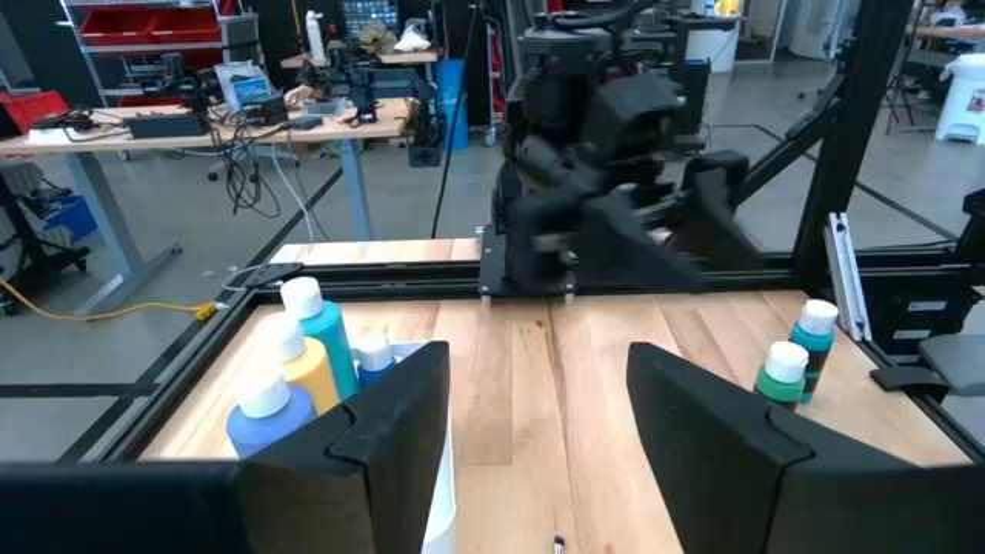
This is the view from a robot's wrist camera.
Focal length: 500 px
Prompt: To crop this photo so the green paint bottle at pixel column 781, row 371 is cut out but the teal bottle at pixel column 316, row 313 stays in, which side should be trimmed: left or right?
Response: right

Prompt: Which side, right or left, should the arm veer to deliberately nudge the teal bottle at pixel column 316, row 313?
Response: left

